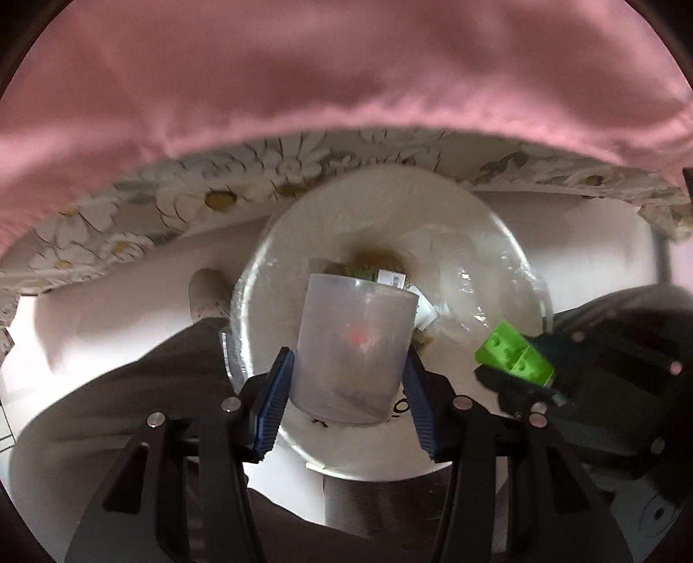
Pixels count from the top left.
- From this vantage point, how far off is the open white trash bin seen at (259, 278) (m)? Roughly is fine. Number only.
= 0.17
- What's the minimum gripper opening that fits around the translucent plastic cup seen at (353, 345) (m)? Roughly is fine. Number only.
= 0.04
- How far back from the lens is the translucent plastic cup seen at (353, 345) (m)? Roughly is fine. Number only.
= 0.09
